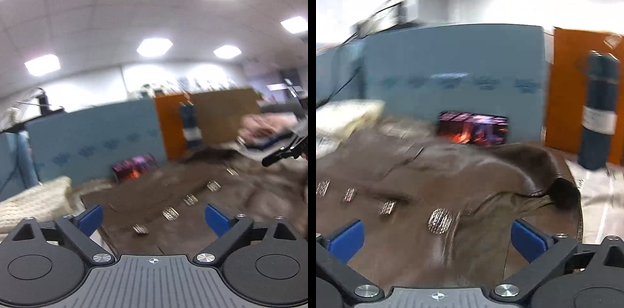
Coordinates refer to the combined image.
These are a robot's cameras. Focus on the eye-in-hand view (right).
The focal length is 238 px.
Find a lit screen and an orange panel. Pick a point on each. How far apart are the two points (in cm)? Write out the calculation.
Lit screen: pixel (472, 128), depth ≈ 51.2 cm
Orange panel: pixel (565, 89), depth ≈ 44.5 cm
Offset in the image plane ≈ 22.0 cm
Depth offset = 51.2 - 44.5 = 6.7 cm
Total distance = sqrt(offset in the image plane^2 + depth offset^2) = sqrt(22.0^2 + 6.7^2) = 23.0 cm
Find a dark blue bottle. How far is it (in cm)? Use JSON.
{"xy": [599, 109], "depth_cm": 34.2}
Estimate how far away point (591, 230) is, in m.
0.23
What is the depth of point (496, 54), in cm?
45.0
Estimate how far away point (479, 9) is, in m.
3.48
